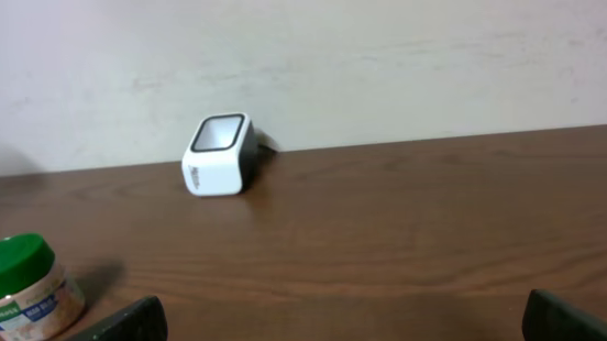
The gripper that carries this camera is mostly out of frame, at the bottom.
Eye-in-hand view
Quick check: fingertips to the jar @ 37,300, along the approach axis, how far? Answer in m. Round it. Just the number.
0.17
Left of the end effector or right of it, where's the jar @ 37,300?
left
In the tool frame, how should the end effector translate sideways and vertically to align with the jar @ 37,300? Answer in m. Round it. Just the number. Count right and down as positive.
[-0.26, 0.14]
